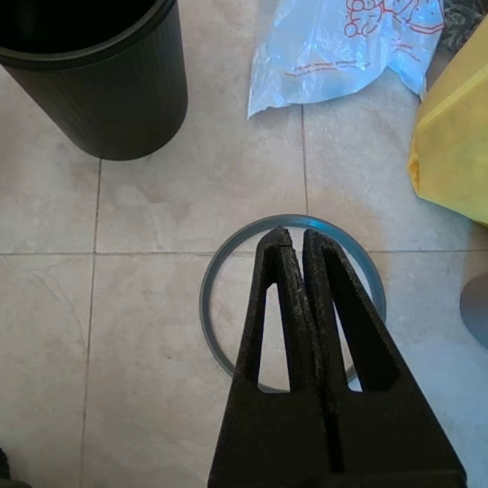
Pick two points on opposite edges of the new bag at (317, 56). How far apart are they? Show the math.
Actual size ~ 25.7 cm
Edges: (254, 56), (432, 56)
Size in pixels = 432 - 254 = 178 px
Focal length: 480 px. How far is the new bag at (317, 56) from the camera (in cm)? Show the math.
Distance from the camera = focal length * actual size / size in pixels = 480 * 25.7 / 178 = 69.3 cm
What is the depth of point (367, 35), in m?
0.656
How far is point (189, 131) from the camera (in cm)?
72.0
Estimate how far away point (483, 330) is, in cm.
62.8
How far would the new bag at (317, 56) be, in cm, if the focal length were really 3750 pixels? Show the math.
Distance from the camera = focal length * actual size / size in pixels = 3750 * 25.7 / 178 = 541.4 cm
